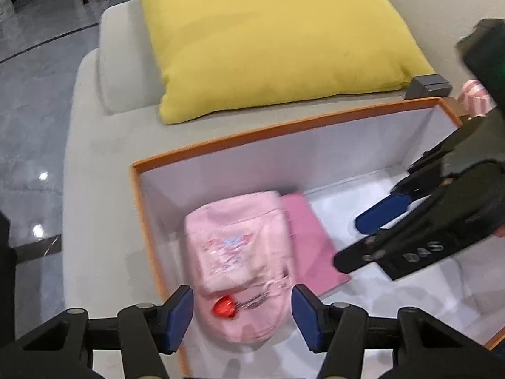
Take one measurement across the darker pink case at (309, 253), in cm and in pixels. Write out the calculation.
Real size ≈ 9.6 cm
Opposite edges: (281, 197), (328, 291)
Size in the image = √((328 − 281)² + (291 − 197)²) = 105 px
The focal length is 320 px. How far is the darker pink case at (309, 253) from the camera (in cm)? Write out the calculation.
Distance = focal length × real size ÷ size in the image = 320 × 9.6 ÷ 105 = 29.3 cm
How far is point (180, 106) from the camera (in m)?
0.38
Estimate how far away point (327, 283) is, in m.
0.26
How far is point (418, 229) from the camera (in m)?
0.12
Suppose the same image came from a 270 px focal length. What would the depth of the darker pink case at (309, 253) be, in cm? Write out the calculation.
Distance = focal length × real size ÷ size in the image = 270 × 9.6 ÷ 105 = 24.7 cm
